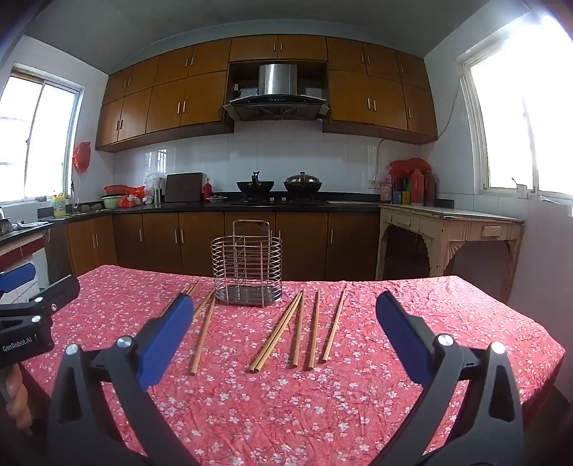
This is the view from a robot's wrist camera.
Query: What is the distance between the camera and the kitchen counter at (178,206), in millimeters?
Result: roughly 1686 millimeters
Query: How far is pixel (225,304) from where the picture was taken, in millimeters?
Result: roughly 445 millimeters
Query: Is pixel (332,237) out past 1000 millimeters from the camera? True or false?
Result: true
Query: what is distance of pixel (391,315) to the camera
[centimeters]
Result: roughly 9.0 centimeters
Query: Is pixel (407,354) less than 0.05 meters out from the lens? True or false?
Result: false
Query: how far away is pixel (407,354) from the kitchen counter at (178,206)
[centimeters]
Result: roughly 189.3 centimeters
